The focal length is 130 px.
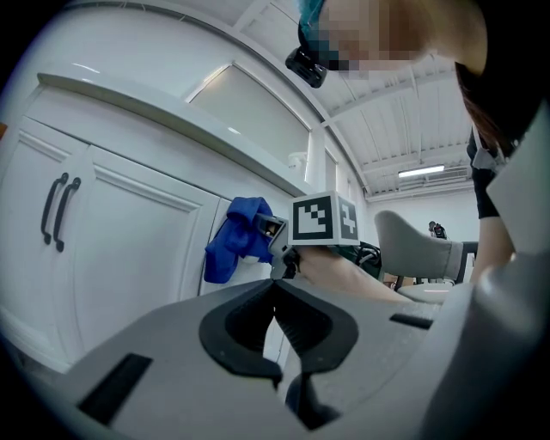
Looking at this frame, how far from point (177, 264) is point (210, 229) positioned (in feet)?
0.306

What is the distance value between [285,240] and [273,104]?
1.963 m

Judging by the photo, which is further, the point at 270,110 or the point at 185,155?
the point at 270,110

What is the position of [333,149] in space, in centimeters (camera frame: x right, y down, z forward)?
(116.5, -134.1, 223.8)

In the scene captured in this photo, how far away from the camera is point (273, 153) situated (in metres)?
1.301

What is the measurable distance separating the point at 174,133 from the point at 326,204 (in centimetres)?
31.8

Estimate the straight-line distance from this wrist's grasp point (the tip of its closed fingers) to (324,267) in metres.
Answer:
0.075

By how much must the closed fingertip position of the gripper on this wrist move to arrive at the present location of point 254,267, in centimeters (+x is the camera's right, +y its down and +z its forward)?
(-5.5, 7.2, 20.5)

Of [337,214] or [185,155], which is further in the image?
[185,155]

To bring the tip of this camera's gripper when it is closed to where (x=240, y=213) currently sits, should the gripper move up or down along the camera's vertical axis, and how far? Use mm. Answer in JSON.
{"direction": "up", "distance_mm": 62}

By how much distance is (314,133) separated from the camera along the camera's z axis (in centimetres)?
194.1

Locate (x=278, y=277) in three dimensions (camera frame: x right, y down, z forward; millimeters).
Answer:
(9, 94, 195)

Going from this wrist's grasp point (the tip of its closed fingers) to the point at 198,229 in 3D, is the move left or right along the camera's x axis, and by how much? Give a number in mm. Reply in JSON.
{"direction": "left", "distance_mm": 155}

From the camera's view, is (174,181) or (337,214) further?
(174,181)

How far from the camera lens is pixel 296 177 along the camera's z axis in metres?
0.386

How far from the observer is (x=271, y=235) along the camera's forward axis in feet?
0.717

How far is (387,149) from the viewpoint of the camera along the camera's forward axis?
6.819 ft

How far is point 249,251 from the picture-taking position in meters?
0.242

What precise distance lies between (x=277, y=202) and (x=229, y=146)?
199mm

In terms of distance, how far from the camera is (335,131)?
6.363 ft

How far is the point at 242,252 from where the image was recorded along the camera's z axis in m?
0.236

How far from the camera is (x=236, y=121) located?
101.3cm

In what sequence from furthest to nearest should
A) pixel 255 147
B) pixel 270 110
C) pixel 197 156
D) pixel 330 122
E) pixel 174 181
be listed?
pixel 330 122, pixel 270 110, pixel 255 147, pixel 197 156, pixel 174 181

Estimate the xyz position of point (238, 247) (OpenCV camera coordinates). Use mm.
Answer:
(-64, 53, 229)

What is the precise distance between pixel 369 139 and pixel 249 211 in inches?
124.55

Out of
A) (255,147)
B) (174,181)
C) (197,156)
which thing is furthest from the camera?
(255,147)

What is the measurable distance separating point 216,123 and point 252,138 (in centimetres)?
106.0
